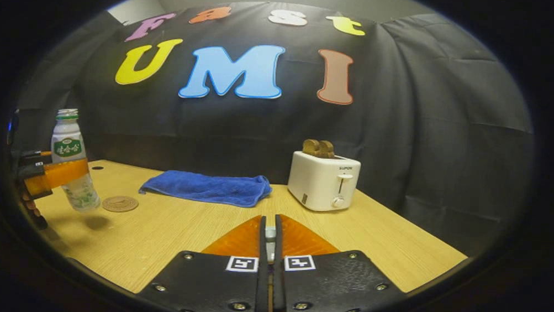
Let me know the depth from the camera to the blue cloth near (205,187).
I'd say 45.0 centimetres.
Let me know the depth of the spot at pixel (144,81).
I'd say 55.4 centimetres.
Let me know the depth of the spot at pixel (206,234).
I'd say 25.8 centimetres.
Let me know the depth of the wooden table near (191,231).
I'd say 25.9 centimetres.
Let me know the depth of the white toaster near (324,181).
I'd say 40.4 centimetres.
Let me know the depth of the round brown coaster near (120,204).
I'd say 27.6 centimetres.
